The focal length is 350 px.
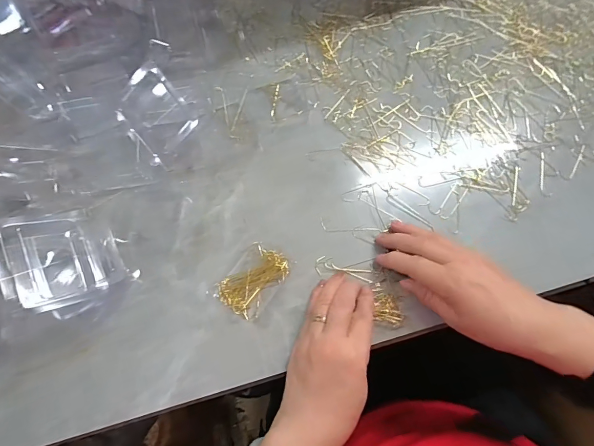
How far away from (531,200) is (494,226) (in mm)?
55

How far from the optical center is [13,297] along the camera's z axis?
0.295 metres

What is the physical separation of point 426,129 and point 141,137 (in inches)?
13.31

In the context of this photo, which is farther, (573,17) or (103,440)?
(103,440)

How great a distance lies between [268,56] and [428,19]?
0.780ft

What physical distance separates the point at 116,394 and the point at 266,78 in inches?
15.41

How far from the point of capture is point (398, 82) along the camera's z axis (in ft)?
1.489

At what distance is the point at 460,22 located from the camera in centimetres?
49.8

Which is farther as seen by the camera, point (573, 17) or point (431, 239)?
point (573, 17)

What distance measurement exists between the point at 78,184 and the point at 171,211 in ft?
0.374

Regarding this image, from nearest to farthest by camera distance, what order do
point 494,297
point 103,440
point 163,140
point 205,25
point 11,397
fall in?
point 494,297
point 11,397
point 163,140
point 205,25
point 103,440

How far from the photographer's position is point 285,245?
37.2 centimetres

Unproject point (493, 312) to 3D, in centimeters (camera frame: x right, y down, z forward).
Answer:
(16.1, 7.3, 28.5)

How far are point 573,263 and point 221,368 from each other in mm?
379

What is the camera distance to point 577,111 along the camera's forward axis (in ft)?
1.436

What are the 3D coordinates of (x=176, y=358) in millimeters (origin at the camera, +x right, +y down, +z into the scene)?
(-114, 129, 333)

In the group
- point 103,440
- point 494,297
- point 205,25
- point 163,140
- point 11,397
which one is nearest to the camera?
point 494,297

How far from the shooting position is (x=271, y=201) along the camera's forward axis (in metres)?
0.393

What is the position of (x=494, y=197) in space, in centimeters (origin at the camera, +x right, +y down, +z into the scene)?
(22.0, -2.8, 39.0)

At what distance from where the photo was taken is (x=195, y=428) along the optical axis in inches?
34.75

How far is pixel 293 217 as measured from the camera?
0.385m

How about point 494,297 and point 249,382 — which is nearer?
point 494,297

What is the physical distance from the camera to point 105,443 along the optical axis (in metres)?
0.611
